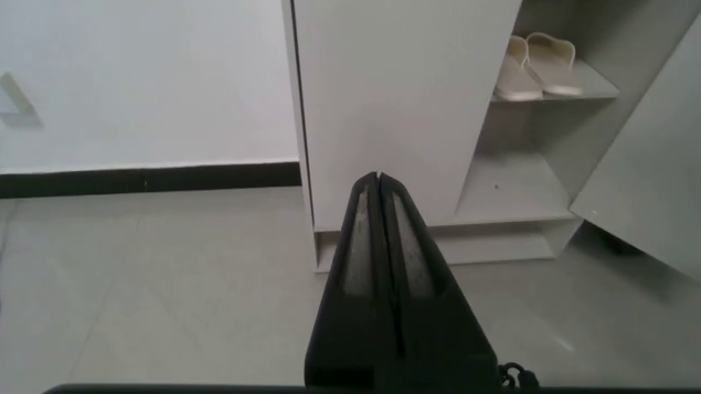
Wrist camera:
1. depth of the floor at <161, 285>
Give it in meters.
approximately 0.665 m
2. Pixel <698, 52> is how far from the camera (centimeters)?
approximately 41.6 cm
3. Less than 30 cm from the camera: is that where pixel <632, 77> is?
no
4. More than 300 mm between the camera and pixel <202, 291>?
yes
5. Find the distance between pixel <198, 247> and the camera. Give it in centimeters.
approximately 72.2 cm
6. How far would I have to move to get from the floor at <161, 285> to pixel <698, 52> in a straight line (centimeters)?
approximately 85.6 cm
